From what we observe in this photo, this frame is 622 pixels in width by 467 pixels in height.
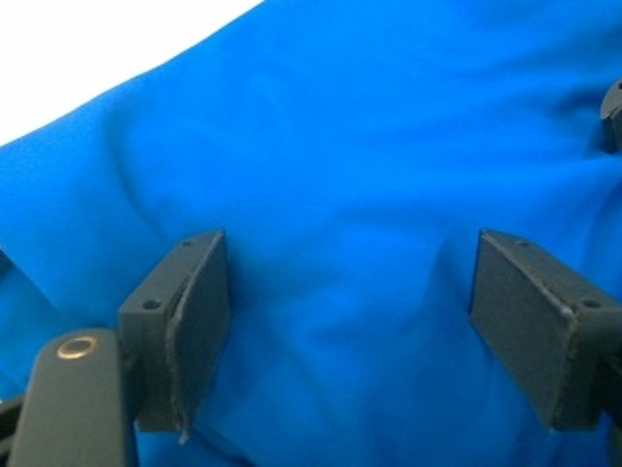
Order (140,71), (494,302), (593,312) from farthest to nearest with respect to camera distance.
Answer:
(140,71)
(494,302)
(593,312)

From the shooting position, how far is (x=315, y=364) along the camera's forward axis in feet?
0.31

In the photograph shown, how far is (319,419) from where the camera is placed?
9.3 cm

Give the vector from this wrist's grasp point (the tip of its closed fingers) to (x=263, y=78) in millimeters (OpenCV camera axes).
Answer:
(-24, -55, 17)

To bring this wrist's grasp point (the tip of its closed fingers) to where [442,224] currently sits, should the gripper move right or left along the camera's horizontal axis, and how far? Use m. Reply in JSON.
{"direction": "right", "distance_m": 0.024}

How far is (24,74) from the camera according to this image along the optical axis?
14.8 cm

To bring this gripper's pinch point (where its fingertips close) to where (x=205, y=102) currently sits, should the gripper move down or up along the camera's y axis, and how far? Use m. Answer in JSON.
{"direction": "up", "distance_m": 0.045}

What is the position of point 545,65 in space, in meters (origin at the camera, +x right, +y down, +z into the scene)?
(0.079, -0.057, 0.141)

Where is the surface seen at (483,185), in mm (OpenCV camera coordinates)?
(46, -13, 112)

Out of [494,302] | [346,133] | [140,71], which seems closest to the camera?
[494,302]

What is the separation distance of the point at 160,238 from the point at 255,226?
0.02 metres

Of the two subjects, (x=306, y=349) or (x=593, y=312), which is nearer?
(x=593, y=312)

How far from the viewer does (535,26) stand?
14.8 centimetres

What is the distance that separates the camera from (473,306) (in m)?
0.10

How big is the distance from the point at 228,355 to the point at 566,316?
7.0cm

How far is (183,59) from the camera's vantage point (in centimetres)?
13.0

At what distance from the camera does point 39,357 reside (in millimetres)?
61

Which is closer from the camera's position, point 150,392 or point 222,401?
point 150,392

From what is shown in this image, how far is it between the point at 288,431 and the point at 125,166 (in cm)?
7.3

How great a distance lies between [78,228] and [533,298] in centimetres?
9.3

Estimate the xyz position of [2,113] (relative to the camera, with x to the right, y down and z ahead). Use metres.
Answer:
(-0.101, -0.039, 0.138)

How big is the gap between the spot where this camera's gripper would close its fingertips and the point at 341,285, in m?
0.01

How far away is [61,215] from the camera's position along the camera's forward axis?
9.1 centimetres

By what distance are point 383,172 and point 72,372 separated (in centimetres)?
8.5

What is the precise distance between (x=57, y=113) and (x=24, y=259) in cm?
7.4

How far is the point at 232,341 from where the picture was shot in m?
0.10
